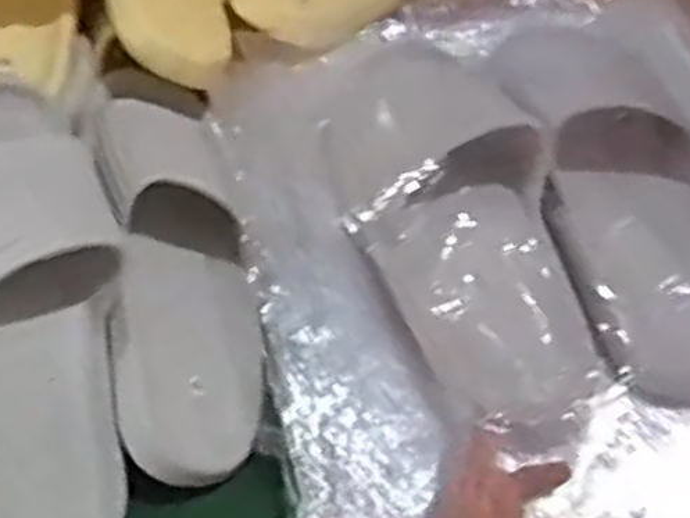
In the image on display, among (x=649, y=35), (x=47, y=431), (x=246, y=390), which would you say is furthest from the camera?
(x=649, y=35)

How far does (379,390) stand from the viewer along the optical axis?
1.791ft

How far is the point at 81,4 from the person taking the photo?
0.644 meters

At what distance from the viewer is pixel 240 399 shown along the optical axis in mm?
572

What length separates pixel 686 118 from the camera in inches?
24.10

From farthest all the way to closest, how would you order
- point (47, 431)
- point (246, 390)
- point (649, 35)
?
point (649, 35), point (246, 390), point (47, 431)

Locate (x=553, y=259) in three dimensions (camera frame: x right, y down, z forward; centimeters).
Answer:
(12.0, 0.0, 56.1)

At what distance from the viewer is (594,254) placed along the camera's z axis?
55.3 cm

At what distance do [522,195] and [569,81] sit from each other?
10.1 cm

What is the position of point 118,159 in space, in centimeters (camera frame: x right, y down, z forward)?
(-13.8, -6.1, 59.3)

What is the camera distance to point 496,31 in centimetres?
69.4

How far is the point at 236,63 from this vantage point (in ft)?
2.023

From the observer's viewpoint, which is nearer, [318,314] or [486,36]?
[318,314]

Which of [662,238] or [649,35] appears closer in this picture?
[662,238]

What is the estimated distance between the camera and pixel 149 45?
590 millimetres

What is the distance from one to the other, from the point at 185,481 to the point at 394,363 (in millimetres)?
135

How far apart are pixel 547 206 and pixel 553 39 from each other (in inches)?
5.59

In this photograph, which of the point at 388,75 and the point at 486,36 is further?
the point at 486,36

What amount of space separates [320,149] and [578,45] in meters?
0.191

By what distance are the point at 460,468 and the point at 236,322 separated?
0.191 meters

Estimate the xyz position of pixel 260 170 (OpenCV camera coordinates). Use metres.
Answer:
(-0.052, -0.055, 0.599)

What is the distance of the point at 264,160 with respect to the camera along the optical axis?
601mm

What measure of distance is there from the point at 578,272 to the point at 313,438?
17.9 centimetres
